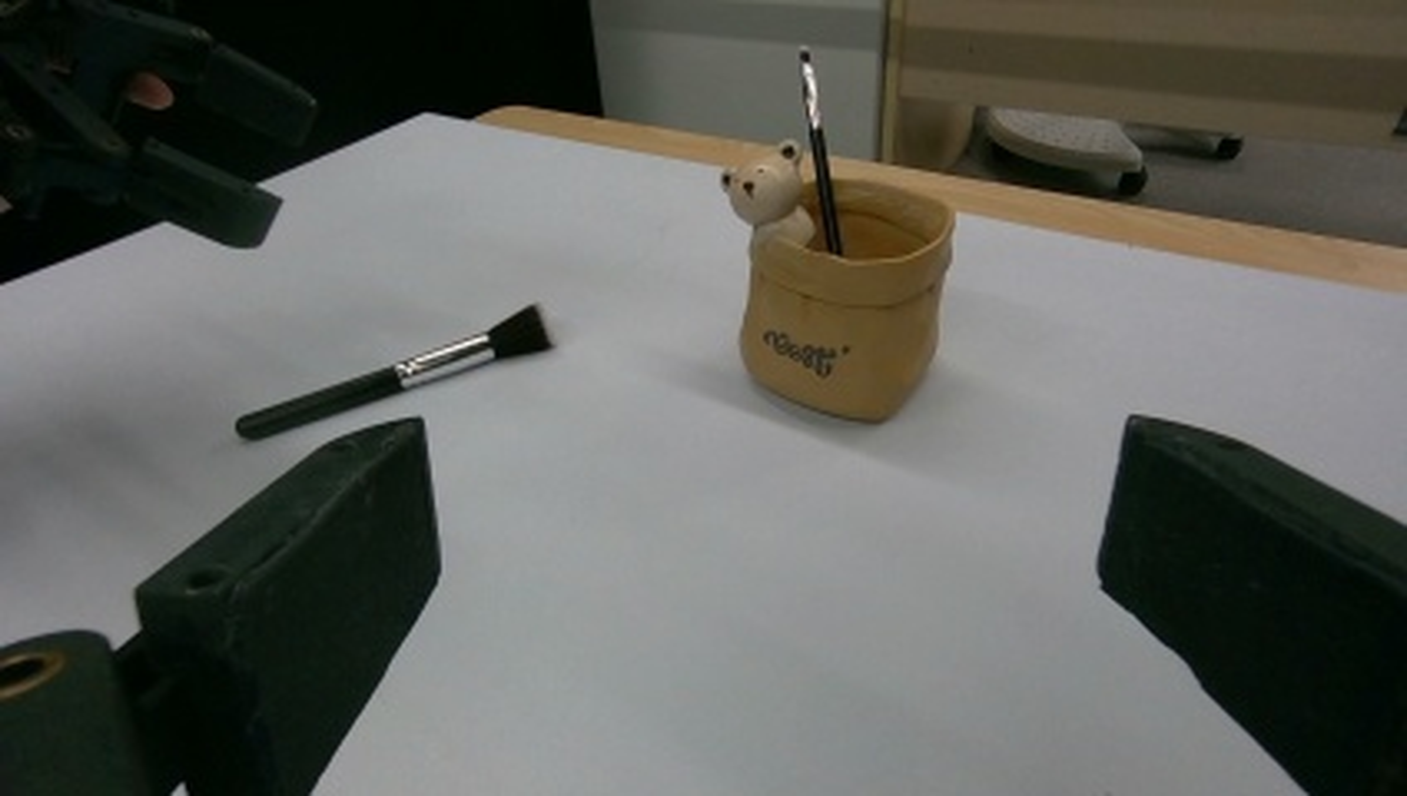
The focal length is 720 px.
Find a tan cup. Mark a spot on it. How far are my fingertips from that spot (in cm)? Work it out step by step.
Where the fingertips would meet: pixel (759, 439), depth ≈ 11.2 cm
Tan cup: pixel (837, 339), depth ≈ 27.5 cm
Ahead = object depth − fingertip depth = 27.5 − 11.2 = 16.3 cm
Right of the fingertips ≈ 4.3 cm
Down from the fingertips ≈ -2.8 cm
Distance = √(ahead² + right² + down²) = √(16.3² + 4.3² + (-2.8)²) = 17.1 cm
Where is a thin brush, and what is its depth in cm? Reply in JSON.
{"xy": [516, 339], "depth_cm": 35.4}
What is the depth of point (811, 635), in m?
0.227
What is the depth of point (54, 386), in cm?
37.4
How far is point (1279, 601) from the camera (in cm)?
6.7
